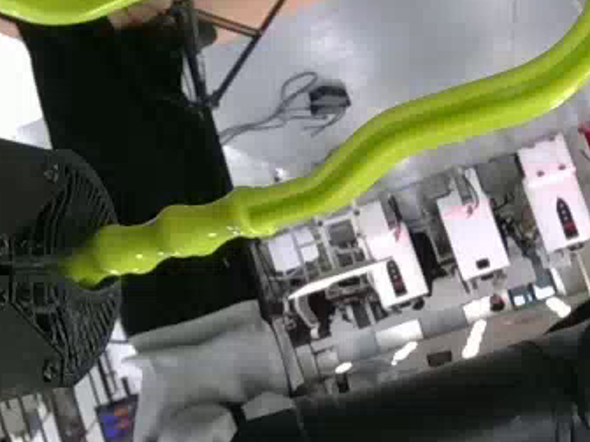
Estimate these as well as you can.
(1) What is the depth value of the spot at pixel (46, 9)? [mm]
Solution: Maybe 432 millimetres.
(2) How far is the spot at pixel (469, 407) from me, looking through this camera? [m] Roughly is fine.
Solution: Roughly 0.40 metres.
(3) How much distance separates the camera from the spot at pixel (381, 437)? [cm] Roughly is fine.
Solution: 39 centimetres, roughly.
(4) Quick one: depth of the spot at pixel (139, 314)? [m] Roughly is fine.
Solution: Around 1.46 metres.
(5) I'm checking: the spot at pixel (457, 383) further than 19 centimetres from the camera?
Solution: Yes.
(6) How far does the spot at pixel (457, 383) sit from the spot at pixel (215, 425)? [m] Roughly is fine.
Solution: Estimated: 1.09 metres.
